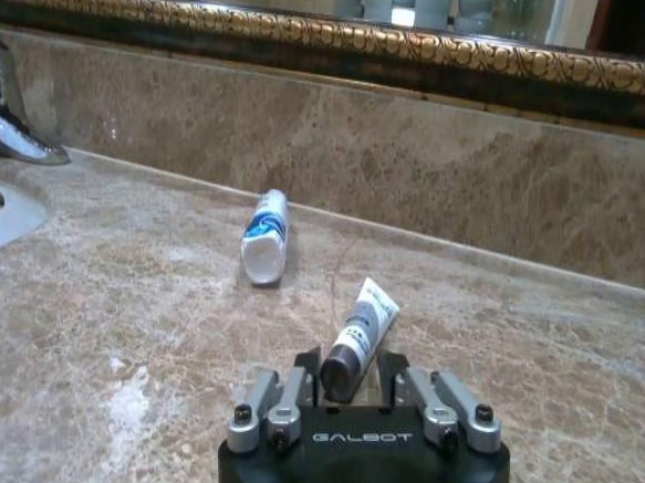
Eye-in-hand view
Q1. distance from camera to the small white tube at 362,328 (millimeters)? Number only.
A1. 232

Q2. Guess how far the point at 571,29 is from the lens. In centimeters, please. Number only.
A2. 143.1

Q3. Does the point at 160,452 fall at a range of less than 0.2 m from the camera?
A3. yes

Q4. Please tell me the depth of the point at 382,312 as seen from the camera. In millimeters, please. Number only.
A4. 264

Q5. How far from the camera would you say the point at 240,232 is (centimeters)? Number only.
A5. 39.3

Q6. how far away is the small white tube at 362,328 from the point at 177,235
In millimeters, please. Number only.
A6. 224

